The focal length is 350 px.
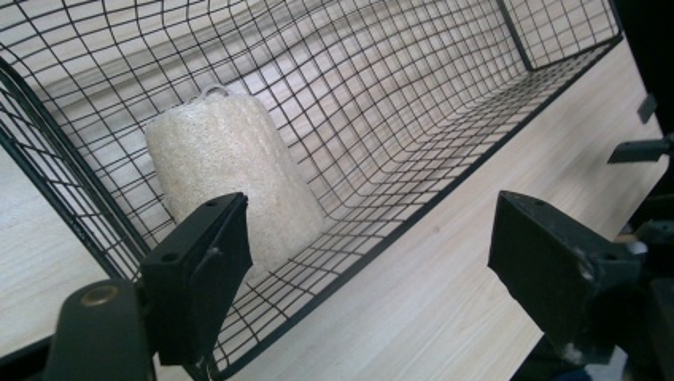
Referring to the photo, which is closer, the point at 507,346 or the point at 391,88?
the point at 391,88

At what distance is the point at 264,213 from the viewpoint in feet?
0.469

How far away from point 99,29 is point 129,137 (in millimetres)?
57

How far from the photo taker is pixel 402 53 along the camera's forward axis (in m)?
0.266

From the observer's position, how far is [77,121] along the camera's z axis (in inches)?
6.70

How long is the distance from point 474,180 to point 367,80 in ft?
0.411

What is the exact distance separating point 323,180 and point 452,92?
0.142m

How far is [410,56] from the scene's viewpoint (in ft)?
0.886

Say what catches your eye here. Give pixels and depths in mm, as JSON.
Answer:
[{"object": "loofah", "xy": [234, 170], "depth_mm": 142}]

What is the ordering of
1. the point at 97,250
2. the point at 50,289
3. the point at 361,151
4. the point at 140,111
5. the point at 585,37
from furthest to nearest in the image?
the point at 585,37 → the point at 361,151 → the point at 140,111 → the point at 50,289 → the point at 97,250

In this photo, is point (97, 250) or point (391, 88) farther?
point (391, 88)

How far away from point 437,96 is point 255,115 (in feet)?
0.584

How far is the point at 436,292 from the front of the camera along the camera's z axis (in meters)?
0.266

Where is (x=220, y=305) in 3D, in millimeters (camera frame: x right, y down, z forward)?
(-27, 26, 79)

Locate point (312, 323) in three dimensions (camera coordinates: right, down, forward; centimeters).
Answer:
(-1.6, 8.4, 21.9)

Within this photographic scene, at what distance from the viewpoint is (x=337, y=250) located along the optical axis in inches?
9.09

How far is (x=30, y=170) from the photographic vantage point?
97 mm

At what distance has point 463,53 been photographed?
0.972 feet
